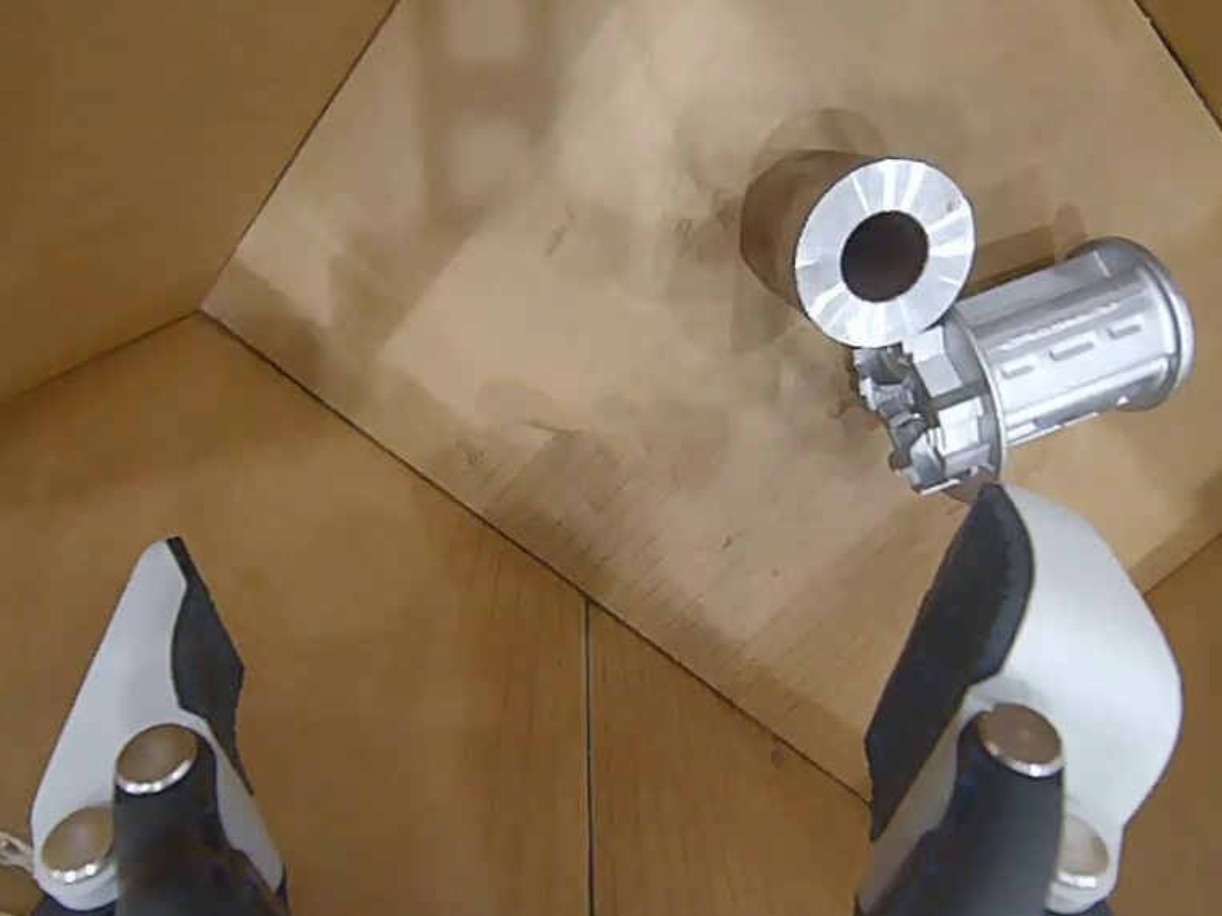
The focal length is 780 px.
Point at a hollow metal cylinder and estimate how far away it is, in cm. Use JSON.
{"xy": [868, 248], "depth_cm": 19.1}
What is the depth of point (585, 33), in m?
0.19
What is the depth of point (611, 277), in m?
0.22
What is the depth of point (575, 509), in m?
0.25
